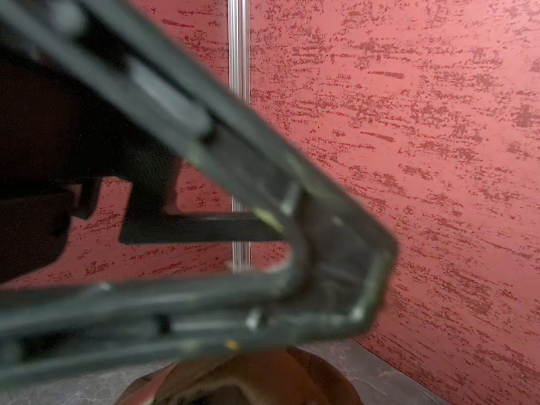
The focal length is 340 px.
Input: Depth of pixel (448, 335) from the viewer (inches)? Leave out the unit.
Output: 20.3
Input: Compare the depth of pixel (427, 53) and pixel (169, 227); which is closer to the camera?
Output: pixel (169, 227)
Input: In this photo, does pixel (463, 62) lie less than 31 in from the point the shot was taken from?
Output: yes
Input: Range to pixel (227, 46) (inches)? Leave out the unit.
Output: 29.8
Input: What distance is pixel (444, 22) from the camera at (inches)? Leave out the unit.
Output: 17.5
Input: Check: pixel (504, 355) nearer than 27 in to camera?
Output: yes
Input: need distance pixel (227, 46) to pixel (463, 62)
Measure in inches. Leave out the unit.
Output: 19.2
